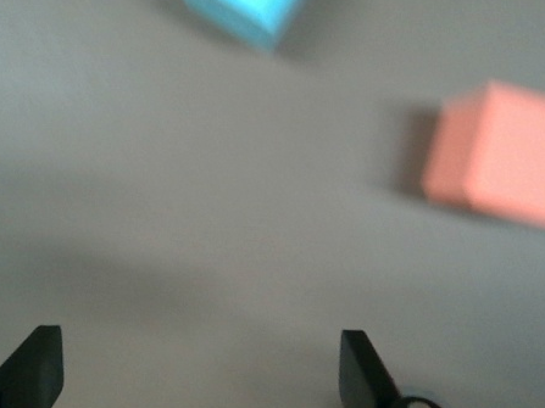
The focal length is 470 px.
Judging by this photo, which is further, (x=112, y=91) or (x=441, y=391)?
(x=441, y=391)

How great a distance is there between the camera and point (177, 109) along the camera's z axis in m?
0.301

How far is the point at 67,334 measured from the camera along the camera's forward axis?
0.305 m

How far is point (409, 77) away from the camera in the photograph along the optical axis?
0.307m

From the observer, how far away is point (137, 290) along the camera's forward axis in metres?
0.306

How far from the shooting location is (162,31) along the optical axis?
11.73 inches

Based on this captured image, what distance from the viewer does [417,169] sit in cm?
31.1

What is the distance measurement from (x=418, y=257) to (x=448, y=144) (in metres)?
0.075

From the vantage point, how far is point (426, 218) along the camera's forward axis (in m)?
0.313

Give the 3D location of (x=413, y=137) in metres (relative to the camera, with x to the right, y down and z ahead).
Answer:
(0.090, -0.043, 0.309)

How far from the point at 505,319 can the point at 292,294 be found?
0.137m

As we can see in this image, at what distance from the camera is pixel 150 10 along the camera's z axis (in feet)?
0.974

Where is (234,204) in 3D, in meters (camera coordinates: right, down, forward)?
(-0.025, 0.000, 0.306)

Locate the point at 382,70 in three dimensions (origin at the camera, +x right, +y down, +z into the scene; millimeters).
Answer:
(70, -87, 306)

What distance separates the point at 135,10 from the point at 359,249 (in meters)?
0.213

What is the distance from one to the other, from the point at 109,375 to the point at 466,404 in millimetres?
231

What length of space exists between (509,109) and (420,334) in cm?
15.2

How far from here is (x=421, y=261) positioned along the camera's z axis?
0.314m

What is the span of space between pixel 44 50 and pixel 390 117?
0.759 ft
